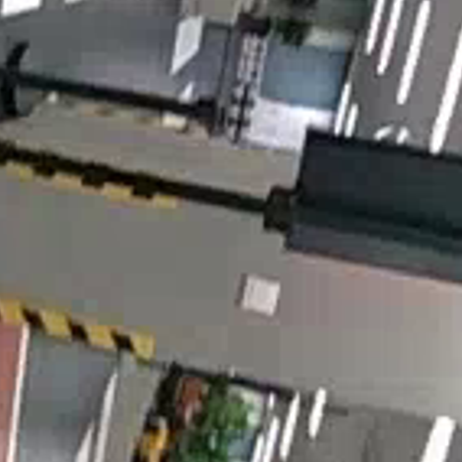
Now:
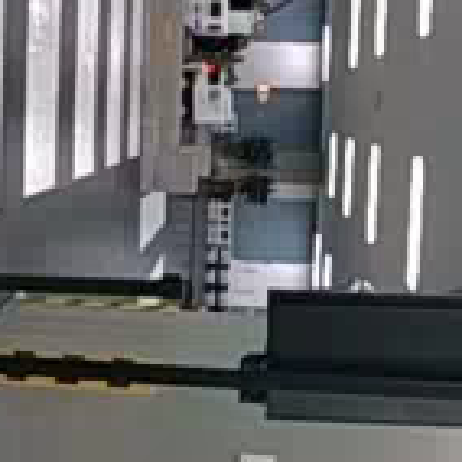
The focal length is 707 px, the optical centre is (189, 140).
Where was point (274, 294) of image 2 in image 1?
[311, 133]
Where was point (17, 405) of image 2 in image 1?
[42, 200]
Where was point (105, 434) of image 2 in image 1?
[122, 240]
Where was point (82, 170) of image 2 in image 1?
out of view
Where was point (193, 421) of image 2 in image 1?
[208, 241]
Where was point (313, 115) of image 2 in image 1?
out of view
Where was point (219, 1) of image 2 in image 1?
out of view
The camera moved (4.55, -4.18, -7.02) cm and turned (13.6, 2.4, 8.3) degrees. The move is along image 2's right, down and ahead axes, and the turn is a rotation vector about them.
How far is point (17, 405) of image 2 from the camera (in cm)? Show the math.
Match in image 1: (42, 200)
Lens distortion: small
Corrected for the turn = (42, 200) rotated by (-13.6, -2.4, -8.3) degrees = (25, 402)
Shift in x = 25 - 17 = 8 px, too small to triangulate
Estimated depth: about 254.3 cm
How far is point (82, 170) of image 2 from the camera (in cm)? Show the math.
Match in image 1: out of view, so can't triangulate
Estimated depth: about 460.1 cm
